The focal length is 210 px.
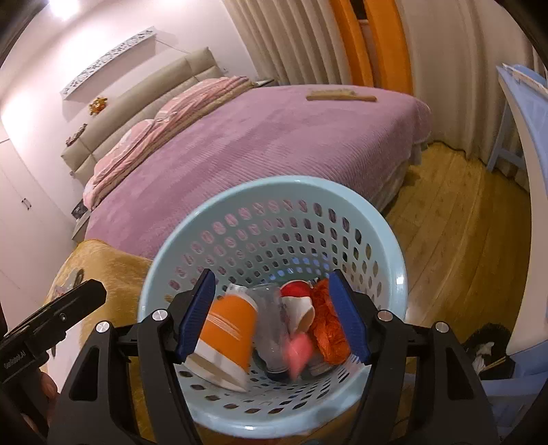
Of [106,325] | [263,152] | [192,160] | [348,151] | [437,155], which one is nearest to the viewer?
[106,325]

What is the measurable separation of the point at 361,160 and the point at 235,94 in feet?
4.62

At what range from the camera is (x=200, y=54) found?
5.257ft

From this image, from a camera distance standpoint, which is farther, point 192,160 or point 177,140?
point 177,140

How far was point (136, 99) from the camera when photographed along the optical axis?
145.2 centimetres

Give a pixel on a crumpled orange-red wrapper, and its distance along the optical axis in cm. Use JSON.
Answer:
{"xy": [329, 325], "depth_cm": 24.8}

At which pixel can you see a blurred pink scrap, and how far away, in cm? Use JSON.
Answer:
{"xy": [298, 353], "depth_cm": 24.0}

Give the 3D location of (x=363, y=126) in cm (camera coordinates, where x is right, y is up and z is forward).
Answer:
(29.3, 31.4, 59.6)

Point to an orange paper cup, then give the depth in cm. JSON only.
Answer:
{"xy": [229, 325], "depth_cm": 21.4}

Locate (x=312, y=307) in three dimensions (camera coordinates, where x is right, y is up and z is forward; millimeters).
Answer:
(50, -110, 257)

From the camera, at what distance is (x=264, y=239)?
315 mm

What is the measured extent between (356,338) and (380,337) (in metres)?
0.01

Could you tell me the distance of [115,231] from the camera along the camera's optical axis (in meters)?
0.73

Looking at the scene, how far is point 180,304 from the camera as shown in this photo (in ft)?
0.28

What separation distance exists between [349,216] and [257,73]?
8.818 ft

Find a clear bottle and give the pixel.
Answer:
[271,322]

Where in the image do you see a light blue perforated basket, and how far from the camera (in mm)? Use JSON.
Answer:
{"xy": [394, 260], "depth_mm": 137}

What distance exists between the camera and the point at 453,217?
0.78 m

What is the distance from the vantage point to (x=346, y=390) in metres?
0.10

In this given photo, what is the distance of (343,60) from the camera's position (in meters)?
1.22

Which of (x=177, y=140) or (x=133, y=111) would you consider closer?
(x=177, y=140)

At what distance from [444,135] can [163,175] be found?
1.79 m
